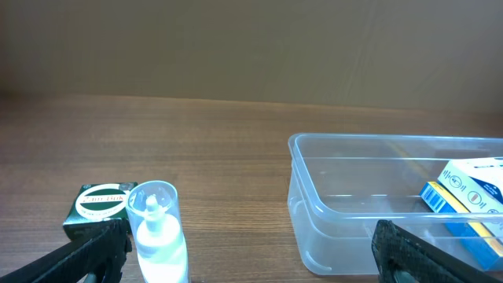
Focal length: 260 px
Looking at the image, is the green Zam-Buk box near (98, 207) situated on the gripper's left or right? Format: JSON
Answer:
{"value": "left"}
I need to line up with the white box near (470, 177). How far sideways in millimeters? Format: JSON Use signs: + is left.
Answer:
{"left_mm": -261}
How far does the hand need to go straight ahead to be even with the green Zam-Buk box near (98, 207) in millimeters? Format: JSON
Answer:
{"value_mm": 148}
